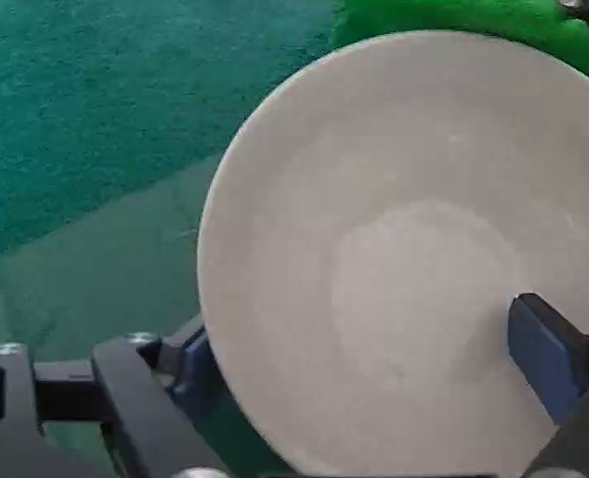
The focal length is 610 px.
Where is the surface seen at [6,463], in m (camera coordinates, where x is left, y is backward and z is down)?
(0.036, -0.066, 0.028)

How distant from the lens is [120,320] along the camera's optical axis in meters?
0.177

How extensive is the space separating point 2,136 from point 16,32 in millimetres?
45

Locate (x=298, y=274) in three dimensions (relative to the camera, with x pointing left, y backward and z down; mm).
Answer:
(-1, -127, 7)

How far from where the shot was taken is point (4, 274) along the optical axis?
0.594ft

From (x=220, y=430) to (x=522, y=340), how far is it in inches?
3.52

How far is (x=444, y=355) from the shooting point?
0.130 meters

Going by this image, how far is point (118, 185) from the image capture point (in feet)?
0.621

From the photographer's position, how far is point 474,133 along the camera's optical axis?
0.436 ft

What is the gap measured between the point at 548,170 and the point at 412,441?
69 mm

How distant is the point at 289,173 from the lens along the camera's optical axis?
0.132 meters

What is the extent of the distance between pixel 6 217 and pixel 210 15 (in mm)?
101

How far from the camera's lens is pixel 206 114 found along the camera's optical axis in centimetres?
19.6

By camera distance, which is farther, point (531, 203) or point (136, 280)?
point (136, 280)

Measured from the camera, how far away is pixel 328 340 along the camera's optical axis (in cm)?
12.6

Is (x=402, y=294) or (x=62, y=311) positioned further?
(x=62, y=311)

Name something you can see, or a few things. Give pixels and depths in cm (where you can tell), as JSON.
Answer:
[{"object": "white bowl", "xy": [437, 189], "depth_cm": 13.4}, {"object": "green glass table", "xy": [4, 91]}]

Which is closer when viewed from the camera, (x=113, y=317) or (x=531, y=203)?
(x=531, y=203)
